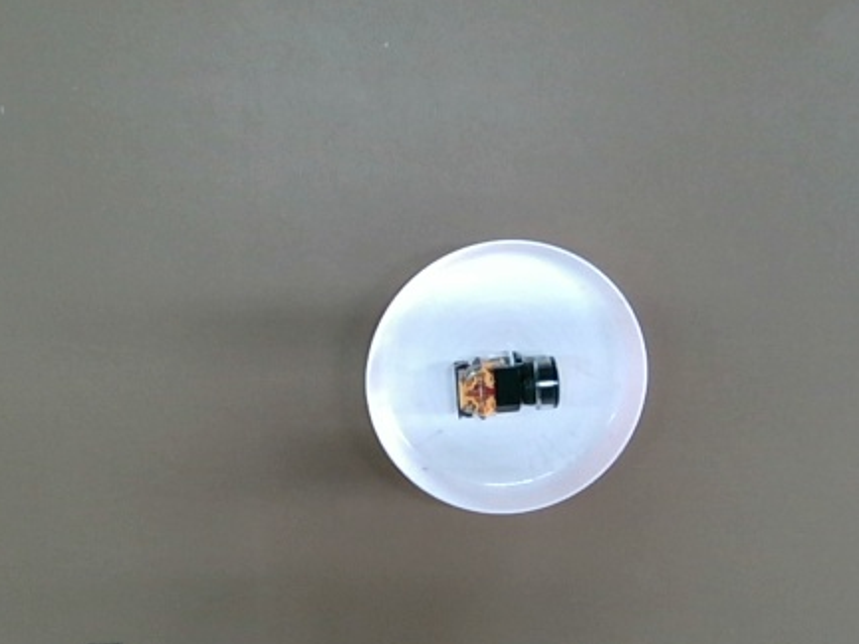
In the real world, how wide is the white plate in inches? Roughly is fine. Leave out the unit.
7
